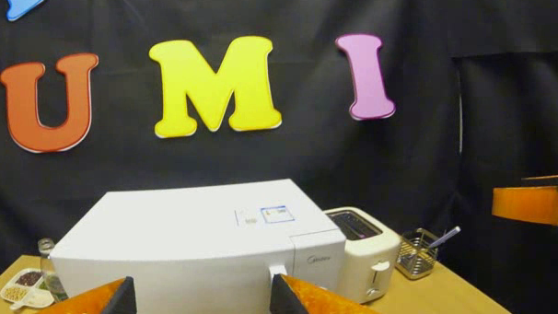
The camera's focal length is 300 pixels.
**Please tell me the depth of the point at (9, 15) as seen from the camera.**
483 millimetres, roughly.

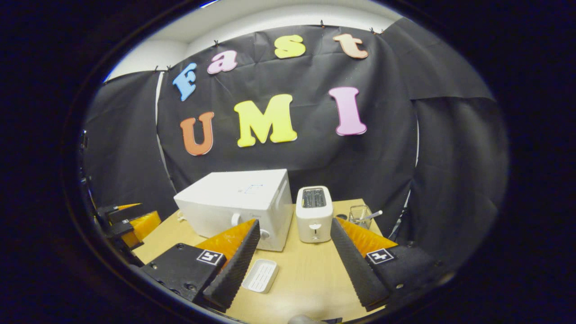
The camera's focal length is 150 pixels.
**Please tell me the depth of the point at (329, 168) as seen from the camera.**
764 millimetres, roughly.

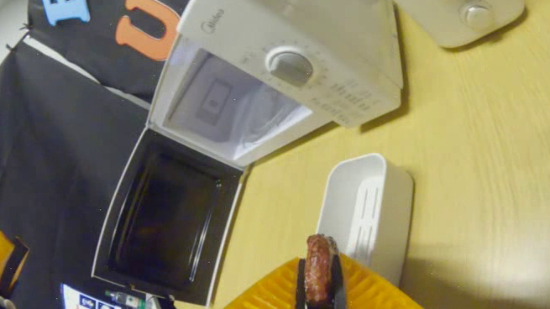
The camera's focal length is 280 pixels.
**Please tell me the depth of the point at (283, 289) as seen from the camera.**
106 millimetres, roughly.

